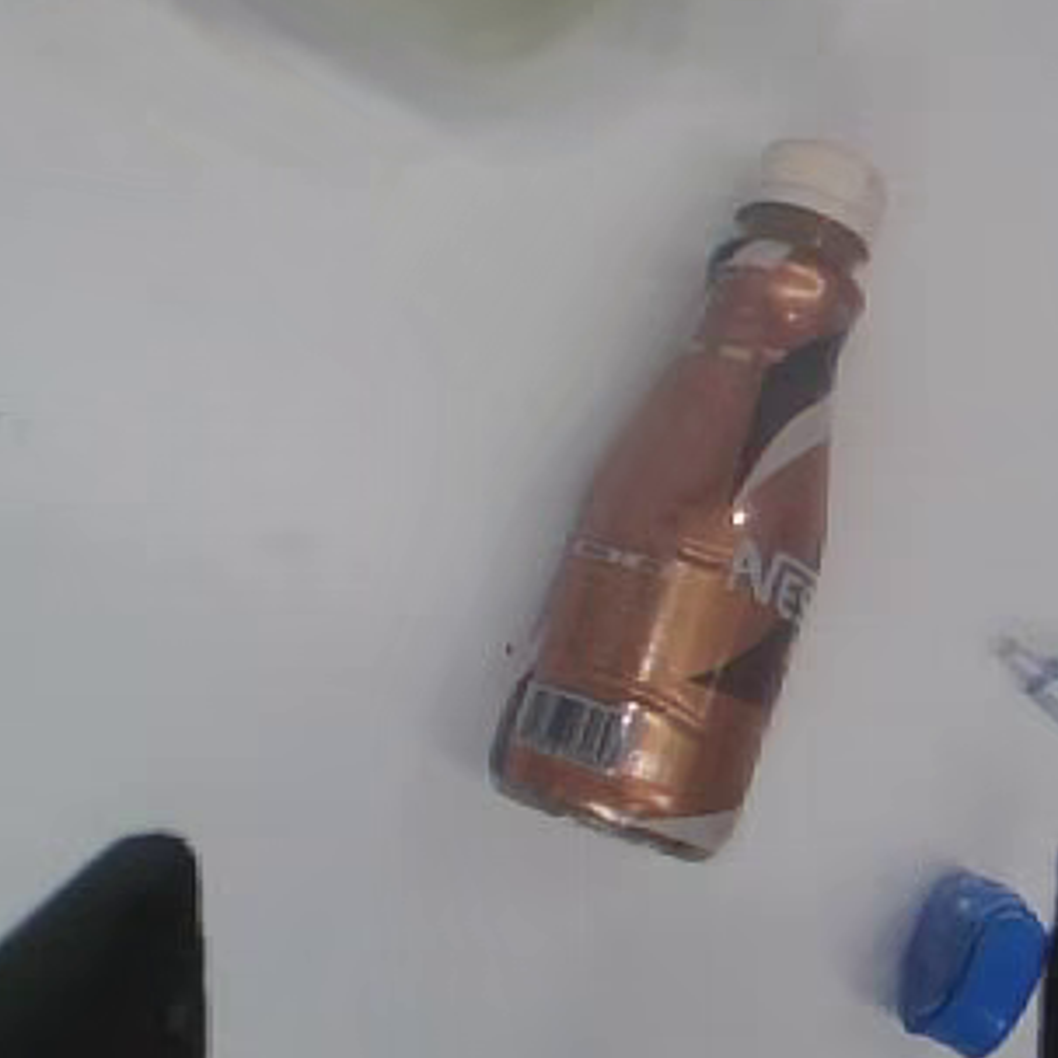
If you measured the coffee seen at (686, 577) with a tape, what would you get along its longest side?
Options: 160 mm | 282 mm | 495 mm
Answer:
160 mm
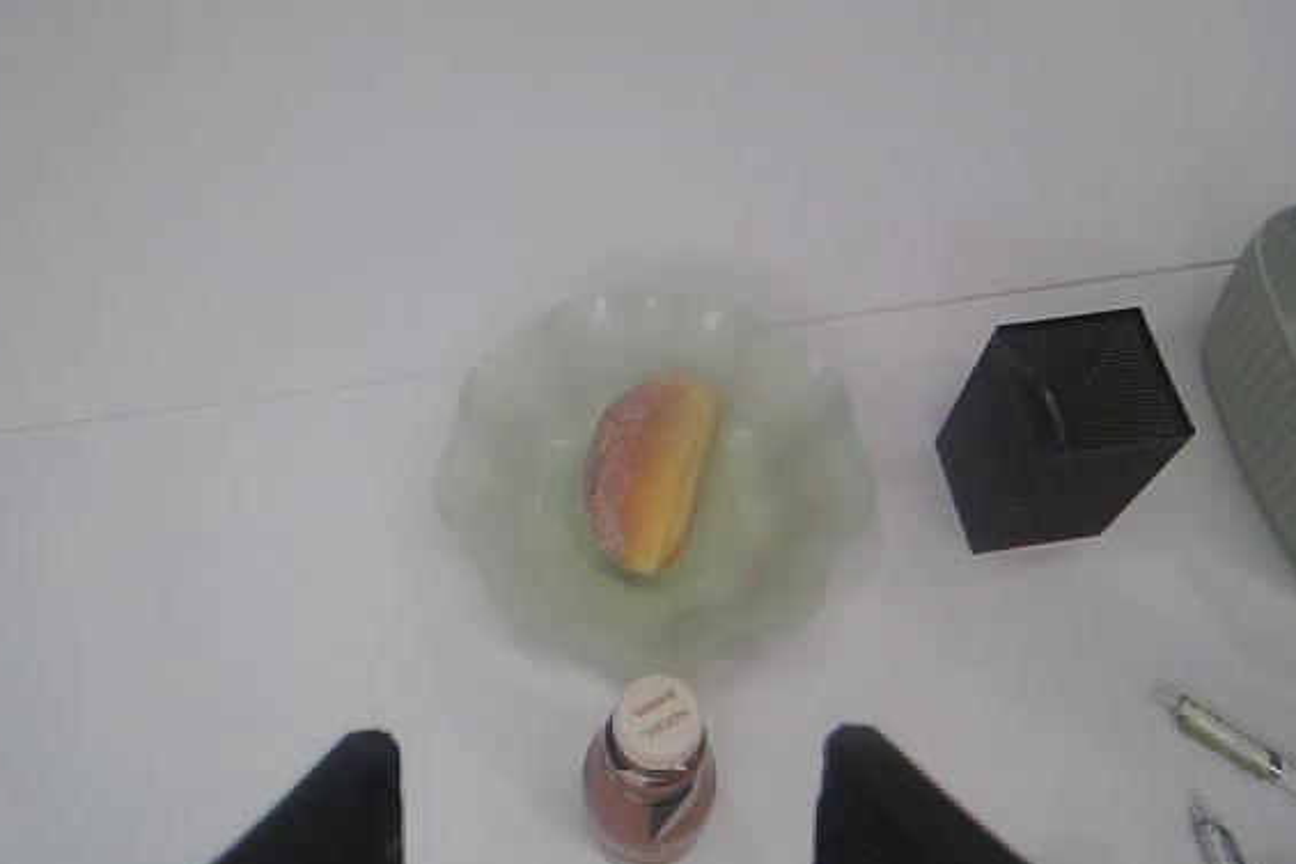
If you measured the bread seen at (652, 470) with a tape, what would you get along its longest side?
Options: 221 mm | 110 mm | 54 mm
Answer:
110 mm
